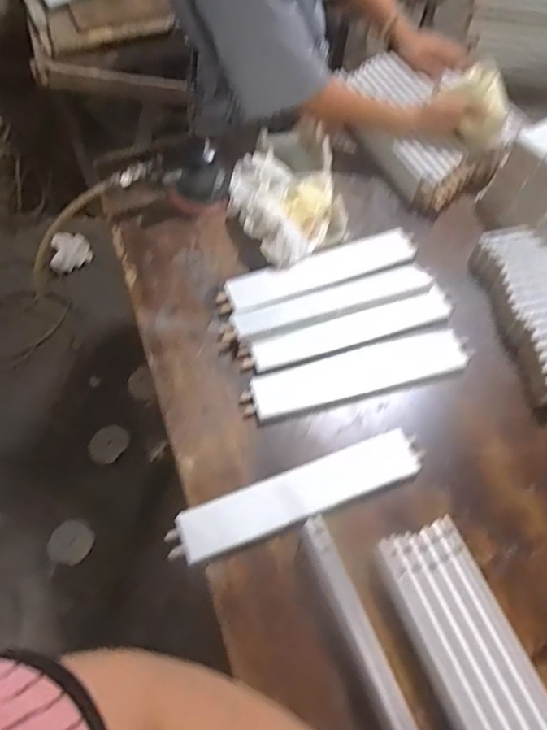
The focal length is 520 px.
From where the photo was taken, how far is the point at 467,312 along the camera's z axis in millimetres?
756

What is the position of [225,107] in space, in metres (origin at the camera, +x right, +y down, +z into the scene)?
(-0.088, -0.469, 0.955)

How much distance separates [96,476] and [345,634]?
1.208 m

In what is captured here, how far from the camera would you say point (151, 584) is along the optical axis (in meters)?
1.521

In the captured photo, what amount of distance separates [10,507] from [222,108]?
4.100 feet

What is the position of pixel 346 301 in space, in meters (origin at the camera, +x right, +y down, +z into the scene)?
(0.105, -0.092, 0.753)

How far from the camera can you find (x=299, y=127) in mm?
940

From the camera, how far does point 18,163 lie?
199.6cm

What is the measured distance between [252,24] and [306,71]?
11.3 centimetres

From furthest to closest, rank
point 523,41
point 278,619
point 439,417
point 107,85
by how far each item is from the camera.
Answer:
point 107,85 > point 523,41 > point 439,417 > point 278,619

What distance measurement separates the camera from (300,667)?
530 millimetres

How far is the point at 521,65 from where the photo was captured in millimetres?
966

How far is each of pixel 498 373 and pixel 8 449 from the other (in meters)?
1.501

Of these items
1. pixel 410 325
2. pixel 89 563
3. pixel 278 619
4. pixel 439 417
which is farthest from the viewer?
pixel 89 563

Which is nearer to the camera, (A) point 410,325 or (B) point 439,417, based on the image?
(B) point 439,417

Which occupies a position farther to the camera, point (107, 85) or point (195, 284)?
point (107, 85)

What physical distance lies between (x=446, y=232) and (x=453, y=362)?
295 mm

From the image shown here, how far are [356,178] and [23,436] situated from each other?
1.340m

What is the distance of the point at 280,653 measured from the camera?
0.540 metres

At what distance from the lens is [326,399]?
0.686 m

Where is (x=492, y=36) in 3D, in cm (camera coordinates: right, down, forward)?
(39.4, -59.1, 94.1)

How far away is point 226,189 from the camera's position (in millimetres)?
853

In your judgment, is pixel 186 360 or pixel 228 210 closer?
pixel 186 360
